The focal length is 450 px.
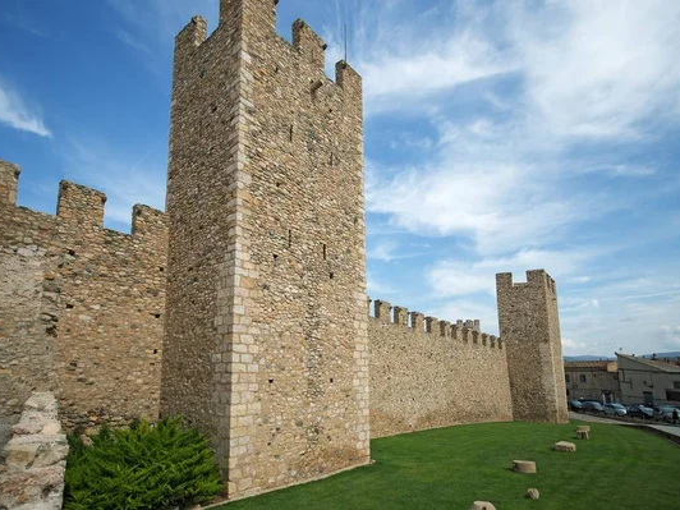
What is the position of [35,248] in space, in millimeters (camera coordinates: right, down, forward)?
(-6213, -132, 9042)

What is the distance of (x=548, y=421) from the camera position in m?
28.3

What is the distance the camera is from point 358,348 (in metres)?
12.2

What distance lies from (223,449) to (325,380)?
3105 millimetres

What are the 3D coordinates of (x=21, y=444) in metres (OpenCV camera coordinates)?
(-3.66, 2.17, 5.09)

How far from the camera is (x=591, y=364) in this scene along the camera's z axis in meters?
58.0

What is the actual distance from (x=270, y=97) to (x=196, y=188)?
2.80 metres

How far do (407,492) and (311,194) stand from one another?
711 centimetres

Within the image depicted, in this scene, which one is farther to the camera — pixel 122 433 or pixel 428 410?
pixel 428 410

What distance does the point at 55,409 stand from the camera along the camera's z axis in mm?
7543

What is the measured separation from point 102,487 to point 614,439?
1967cm

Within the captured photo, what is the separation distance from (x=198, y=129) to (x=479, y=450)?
12.9 metres

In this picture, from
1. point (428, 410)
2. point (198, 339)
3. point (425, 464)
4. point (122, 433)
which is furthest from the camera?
point (428, 410)

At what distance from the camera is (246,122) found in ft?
32.9

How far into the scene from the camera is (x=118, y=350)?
9935 mm

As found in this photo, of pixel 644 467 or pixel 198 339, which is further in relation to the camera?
pixel 644 467

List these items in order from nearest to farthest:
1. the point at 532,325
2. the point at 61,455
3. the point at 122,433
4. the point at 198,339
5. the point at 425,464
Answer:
the point at 61,455, the point at 122,433, the point at 198,339, the point at 425,464, the point at 532,325

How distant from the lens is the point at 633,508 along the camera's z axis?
29.5ft

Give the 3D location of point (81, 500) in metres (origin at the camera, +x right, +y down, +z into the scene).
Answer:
(-3.81, 3.60, 6.54)

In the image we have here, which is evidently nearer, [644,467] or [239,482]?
[239,482]

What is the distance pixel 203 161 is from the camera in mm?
10668

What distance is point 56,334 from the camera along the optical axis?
9.09m

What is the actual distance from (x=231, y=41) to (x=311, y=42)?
2.77 meters
